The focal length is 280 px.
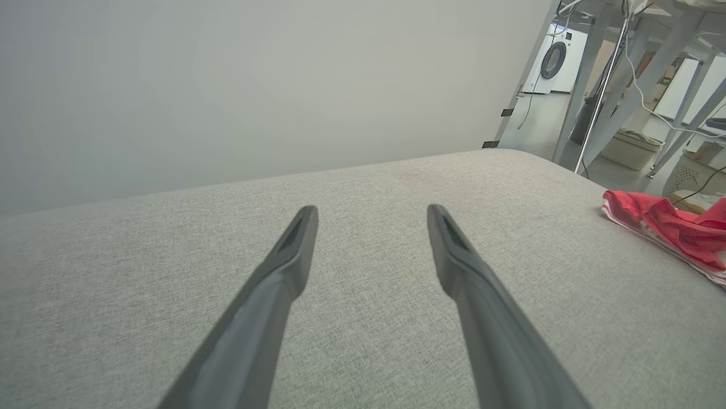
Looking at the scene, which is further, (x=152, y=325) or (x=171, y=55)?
(x=171, y=55)

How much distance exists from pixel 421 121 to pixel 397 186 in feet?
1.176

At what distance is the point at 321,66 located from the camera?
0.488m

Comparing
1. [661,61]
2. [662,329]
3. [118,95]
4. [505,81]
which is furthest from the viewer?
[661,61]

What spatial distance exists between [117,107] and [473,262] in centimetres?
51.8

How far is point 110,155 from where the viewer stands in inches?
16.42

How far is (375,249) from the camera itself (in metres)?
0.238

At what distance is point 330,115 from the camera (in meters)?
0.548

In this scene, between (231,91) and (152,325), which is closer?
(152,325)

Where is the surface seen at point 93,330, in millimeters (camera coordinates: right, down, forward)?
(-152, 76, 149)

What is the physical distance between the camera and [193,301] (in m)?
0.174

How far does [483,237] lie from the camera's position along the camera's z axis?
0.275 metres

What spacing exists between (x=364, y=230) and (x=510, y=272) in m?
0.132

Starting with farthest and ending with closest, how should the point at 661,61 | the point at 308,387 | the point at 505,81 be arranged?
the point at 661,61
the point at 505,81
the point at 308,387

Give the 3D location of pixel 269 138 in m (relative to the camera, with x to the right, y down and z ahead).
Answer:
(-0.173, -0.110, 0.521)

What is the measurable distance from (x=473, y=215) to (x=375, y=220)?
118 mm

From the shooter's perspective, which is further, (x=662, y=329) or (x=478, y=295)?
(x=662, y=329)

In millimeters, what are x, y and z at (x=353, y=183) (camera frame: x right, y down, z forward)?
(-11, -17, 344)

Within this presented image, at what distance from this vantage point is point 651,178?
6.803 feet

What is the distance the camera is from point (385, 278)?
212 mm

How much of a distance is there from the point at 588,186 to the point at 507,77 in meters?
0.363

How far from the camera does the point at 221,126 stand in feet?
1.558

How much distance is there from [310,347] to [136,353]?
0.093 metres
